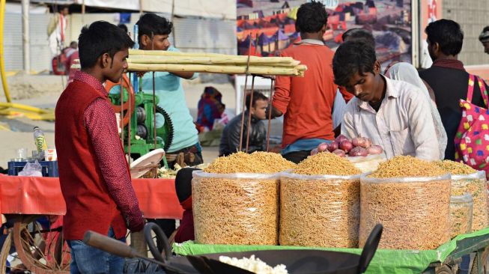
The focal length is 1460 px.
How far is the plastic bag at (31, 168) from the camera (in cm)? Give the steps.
Opposite edges: (17, 174), (42, 174)
Real size ≈ 16.9 cm
Size in the image = 42 - 17 = 25 px
Depth = focal length · real size / size in the image = 1460 · 16.9 / 25 = 987.0 cm
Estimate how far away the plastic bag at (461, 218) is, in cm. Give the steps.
Opposite edges: (461, 195), (460, 234)
Real size ≈ 17.2 cm
Size in the image = √((461 - 460)² + (234 - 195)²) = 39 px
Depth = focal length · real size / size in the image = 1460 · 17.2 / 39 = 643.9 cm
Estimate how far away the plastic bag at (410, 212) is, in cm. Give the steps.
Opposite edges: (359, 213), (450, 213)
Real size ≈ 34.9 cm
Size in the image = 450 - 359 = 91 px
Depth = focal length · real size / size in the image = 1460 · 34.9 / 91 = 559.9 cm
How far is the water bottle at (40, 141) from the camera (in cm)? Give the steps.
Opposite edges: (36, 126), (43, 159)
Real size ≈ 24.8 cm
Size in the image = √((43 - 36)² + (159 - 126)²) = 34 px
Depth = focal length · real size / size in the image = 1460 · 24.8 / 34 = 1064.9 cm
